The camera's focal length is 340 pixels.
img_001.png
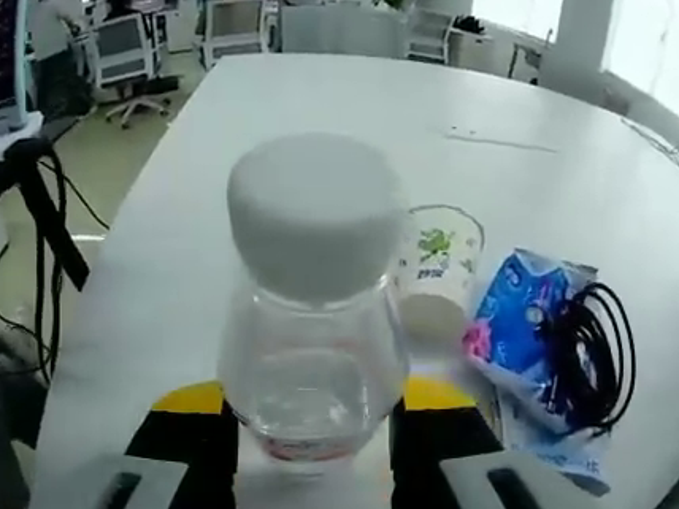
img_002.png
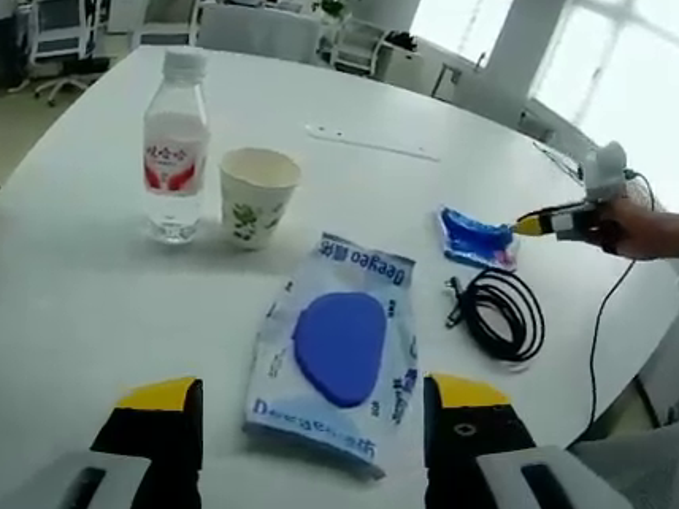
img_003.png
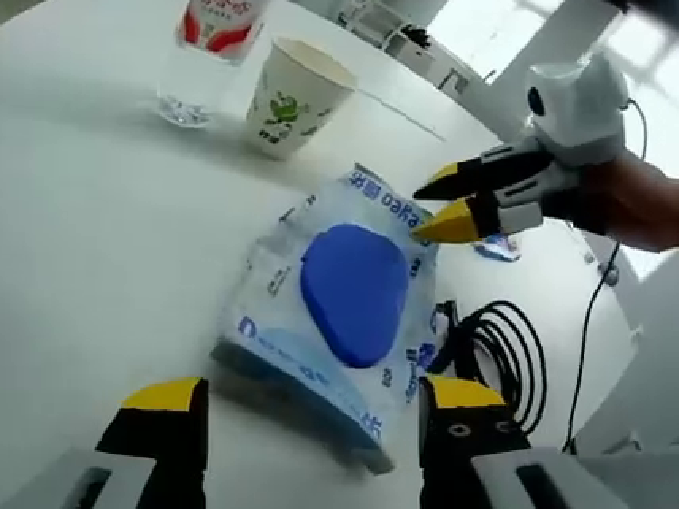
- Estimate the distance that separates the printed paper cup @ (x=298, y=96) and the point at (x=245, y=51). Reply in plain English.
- The printed paper cup @ (x=298, y=96) and the point at (x=245, y=51) sit about 0.05 meters from each other.
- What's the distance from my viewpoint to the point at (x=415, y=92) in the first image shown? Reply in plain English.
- The distance from the camera to the point at (x=415, y=92) in the first image shown is 0.67 meters.
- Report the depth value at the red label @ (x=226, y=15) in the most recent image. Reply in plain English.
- The red label @ (x=226, y=15) in the most recent image has a depth from the camera of 0.15 meters.
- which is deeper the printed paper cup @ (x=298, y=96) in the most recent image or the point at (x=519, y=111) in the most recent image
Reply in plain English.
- Of the printed paper cup @ (x=298, y=96) in the most recent image and the point at (x=519, y=111) in the most recent image, the camera is farther from the point at (x=519, y=111) in the most recent image.
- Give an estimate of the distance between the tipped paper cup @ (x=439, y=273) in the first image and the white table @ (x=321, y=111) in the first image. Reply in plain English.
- The Euclidean distance from the tipped paper cup @ (x=439, y=273) in the first image to the white table @ (x=321, y=111) in the first image measures 0.42 meters.
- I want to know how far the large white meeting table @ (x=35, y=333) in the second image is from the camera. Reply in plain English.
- The large white meeting table @ (x=35, y=333) in the second image appears at a camera distance of 0.17 meters.
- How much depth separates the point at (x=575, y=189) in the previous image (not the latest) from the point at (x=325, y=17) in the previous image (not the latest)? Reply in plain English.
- Compared with the point at (x=575, y=189) in the previous image (not the latest), the point at (x=325, y=17) in the previous image (not the latest) is farther from the lens by 1.69 meters.
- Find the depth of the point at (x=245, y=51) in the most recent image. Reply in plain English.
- The z-distance from the camera to the point at (x=245, y=51) in the most recent image is 0.18 meters.
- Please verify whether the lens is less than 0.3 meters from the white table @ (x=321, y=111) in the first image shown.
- No
